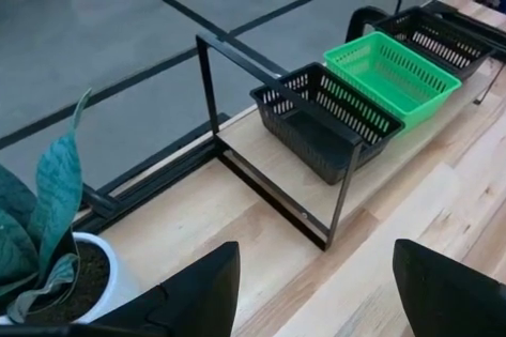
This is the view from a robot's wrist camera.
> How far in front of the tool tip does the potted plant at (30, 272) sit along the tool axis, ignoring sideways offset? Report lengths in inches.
About 4.7 in along the axis.
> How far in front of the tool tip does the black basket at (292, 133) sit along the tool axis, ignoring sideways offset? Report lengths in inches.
About 12.3 in along the axis.
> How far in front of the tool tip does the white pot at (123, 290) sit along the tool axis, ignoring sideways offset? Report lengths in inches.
About 6.8 in along the axis.
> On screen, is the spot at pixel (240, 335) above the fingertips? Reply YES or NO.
NO.
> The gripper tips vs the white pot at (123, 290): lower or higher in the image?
In the image, the gripper tips appear higher than the white pot at (123, 290).
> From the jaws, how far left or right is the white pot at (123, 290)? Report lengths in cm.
It comes to 15.9 cm left.
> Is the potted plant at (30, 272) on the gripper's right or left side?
From what I can see, left.
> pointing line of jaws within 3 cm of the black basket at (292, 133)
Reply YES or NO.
YES
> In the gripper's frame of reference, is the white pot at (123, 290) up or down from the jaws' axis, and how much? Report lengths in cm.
The gripper should go 13.4 cm down.
